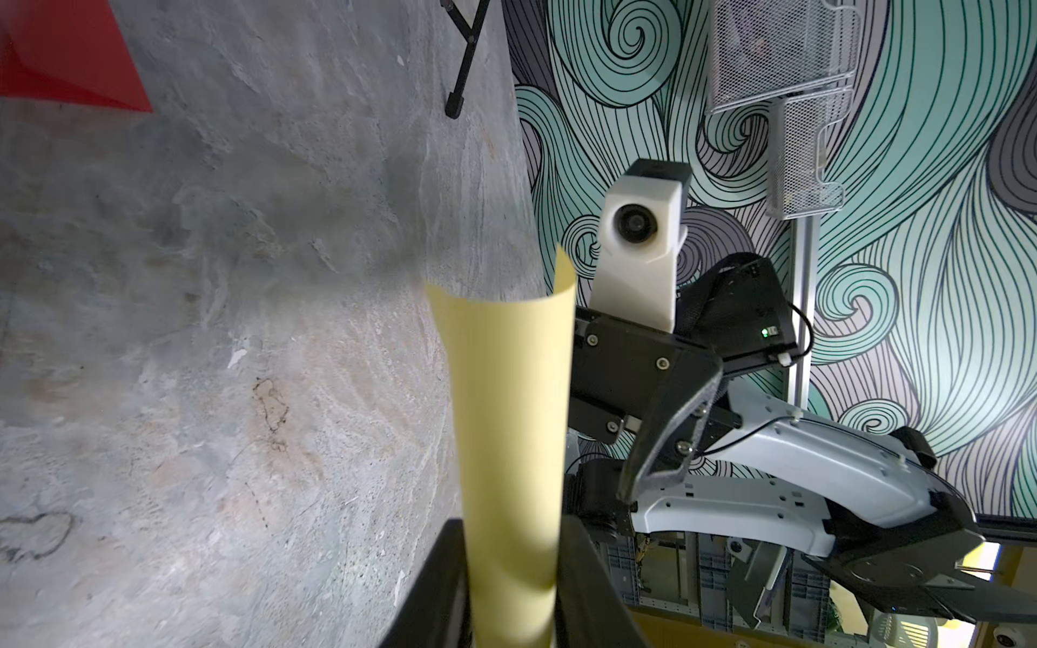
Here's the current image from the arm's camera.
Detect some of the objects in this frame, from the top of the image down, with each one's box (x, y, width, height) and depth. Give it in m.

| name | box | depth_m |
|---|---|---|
| black metal stand | [440, 0, 49, 119] | 0.361 |
| white mesh basket | [709, 0, 155, 112] | 0.457 |
| white mesh basket | [769, 87, 84, 133] | 0.469 |

